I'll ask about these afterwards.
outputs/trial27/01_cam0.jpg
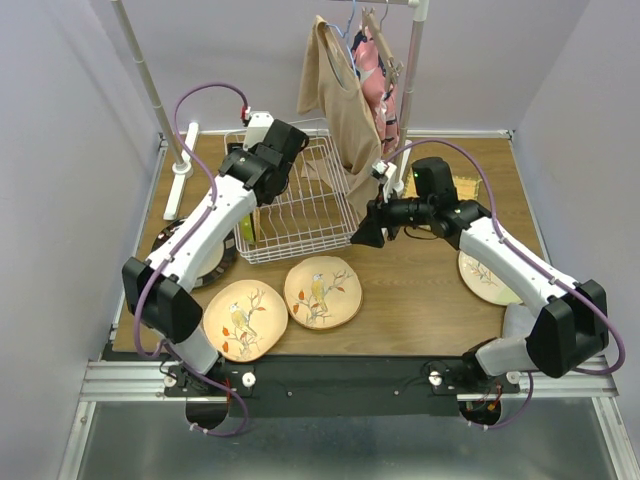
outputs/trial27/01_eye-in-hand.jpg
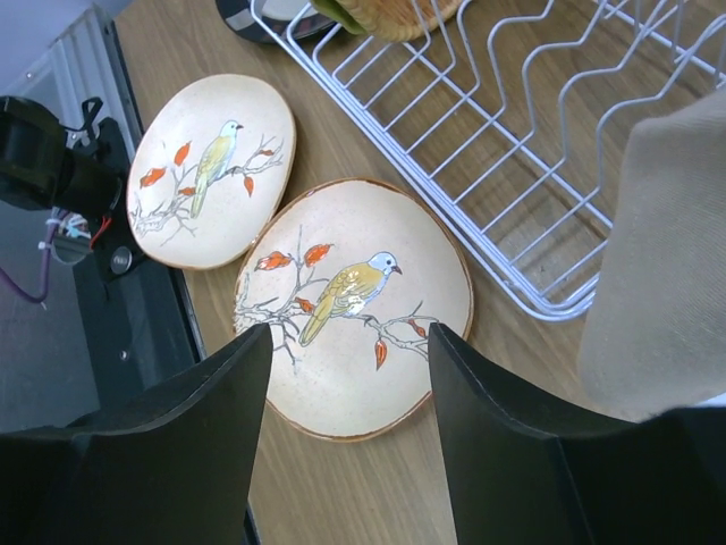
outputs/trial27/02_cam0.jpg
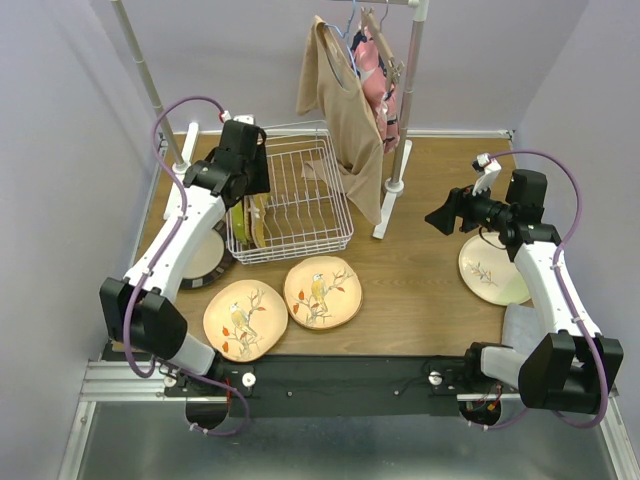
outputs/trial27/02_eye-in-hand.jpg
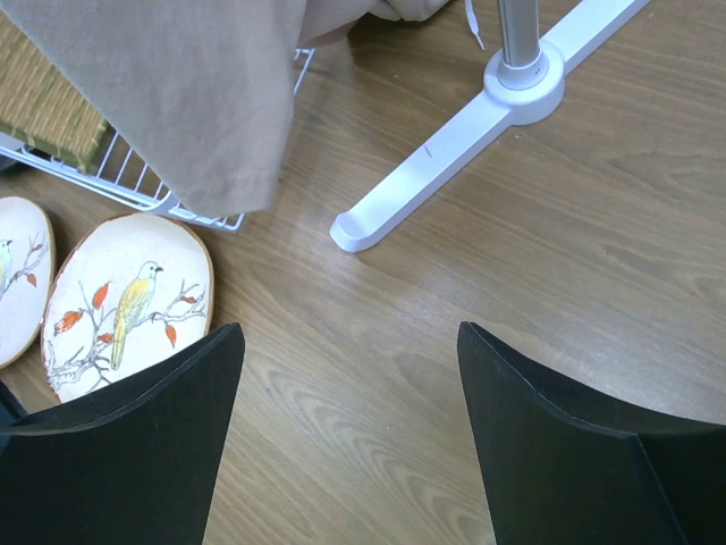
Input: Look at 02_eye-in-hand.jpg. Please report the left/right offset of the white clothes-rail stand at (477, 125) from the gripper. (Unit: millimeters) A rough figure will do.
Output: Estimate: 91 millimetres right.
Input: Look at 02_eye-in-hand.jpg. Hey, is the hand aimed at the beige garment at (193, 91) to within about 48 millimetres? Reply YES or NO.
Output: NO
